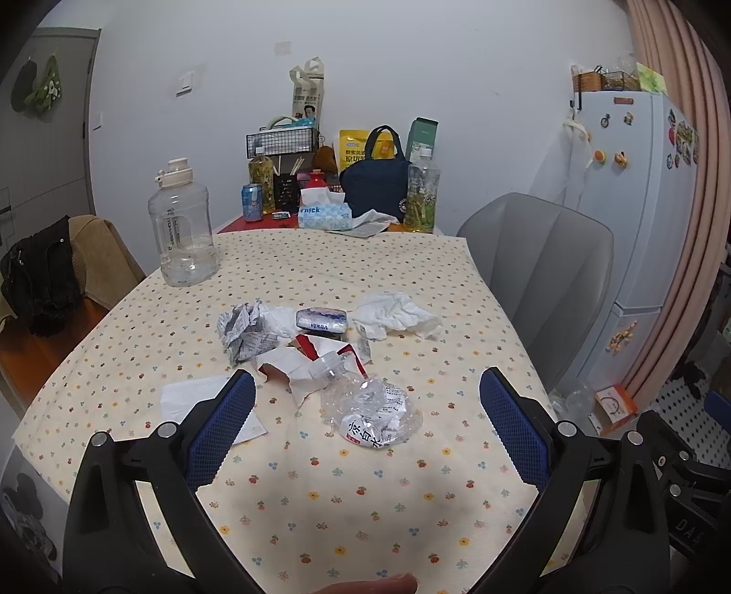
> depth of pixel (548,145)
95.0cm
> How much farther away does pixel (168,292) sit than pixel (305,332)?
10.2cm
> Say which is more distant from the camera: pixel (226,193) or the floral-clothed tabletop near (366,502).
Pixel (226,193)
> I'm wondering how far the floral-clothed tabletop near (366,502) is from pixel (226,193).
125.3cm
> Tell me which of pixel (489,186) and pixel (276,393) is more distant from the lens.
Pixel (489,186)
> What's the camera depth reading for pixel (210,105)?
88.4cm
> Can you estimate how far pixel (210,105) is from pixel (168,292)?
98.7cm
